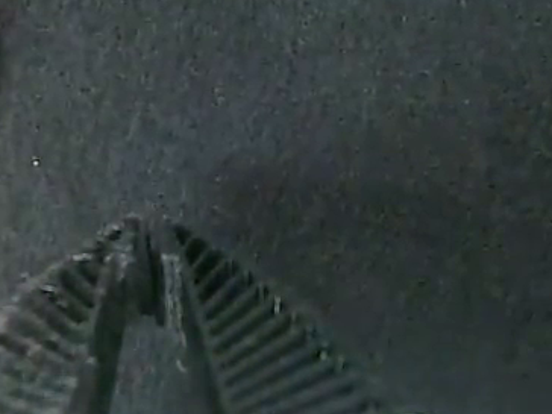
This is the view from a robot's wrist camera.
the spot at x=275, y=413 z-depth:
0.089 meters.
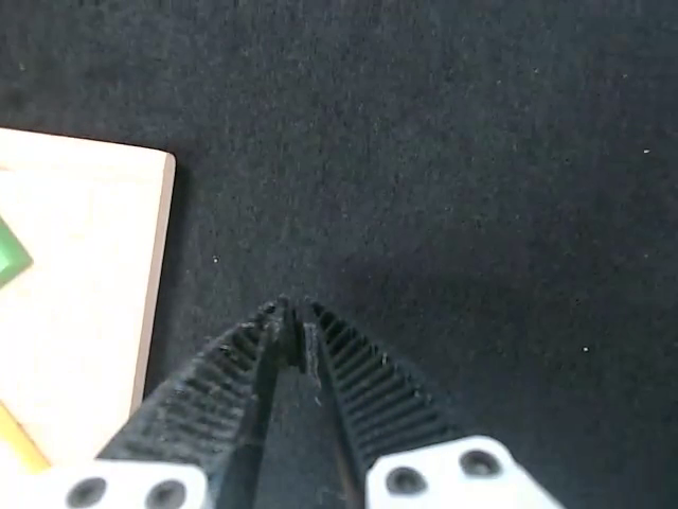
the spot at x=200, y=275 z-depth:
0.149 meters.
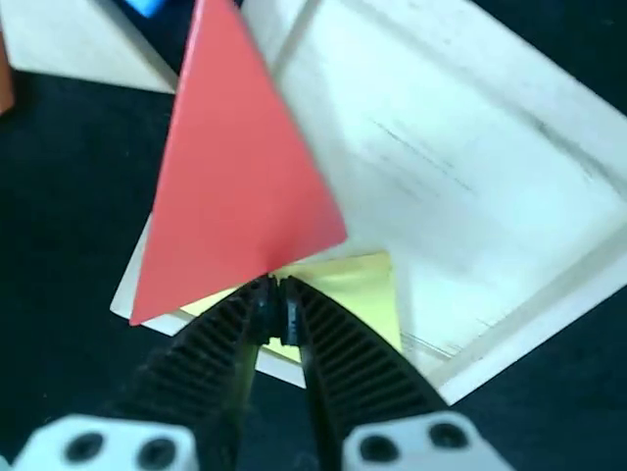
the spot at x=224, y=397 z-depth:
0.086 meters.
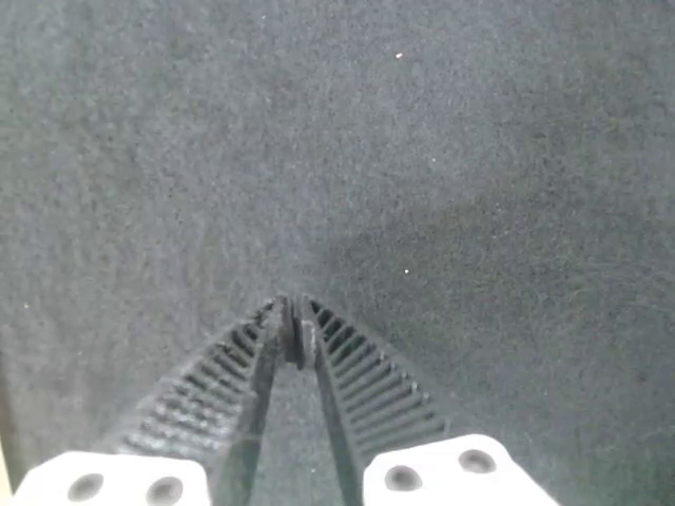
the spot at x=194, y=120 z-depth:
0.144 meters.
